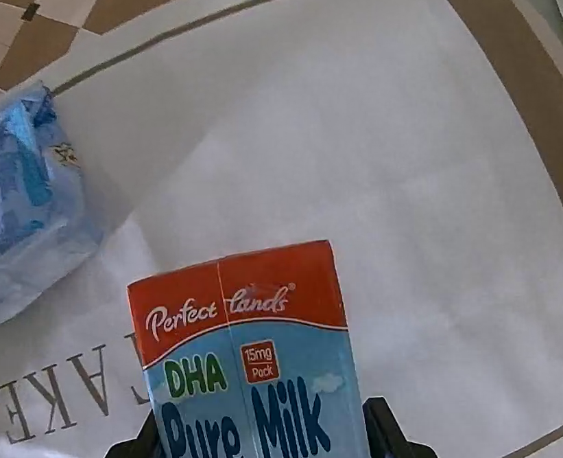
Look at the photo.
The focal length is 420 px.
Query: the depth at the Pure Milk carton at 260,416?
Result: 0.089 m
Query: Is the point at 518,68 out past 0.1 m from the camera?
Result: Yep
Query: I'm trying to figure out if the point at 170,106 or the point at 514,328 is closer to the camera. Which?
Result: The point at 514,328
Query: the depth at the crumpled blue plastic wrapper at 20,202?
Result: 0.156 m
Query: What's the 3D distance the Pure Milk carton at 260,416 to the crumpled blue plastic wrapper at 20,202?
Result: 0.138 m
Query: Compute the depth difference, the point at 414,53 minus the point at 321,337.
Result: 0.080 m
Query: Give me the direct distance from the point at 472,292 to the point at 518,68.
Result: 0.109 m
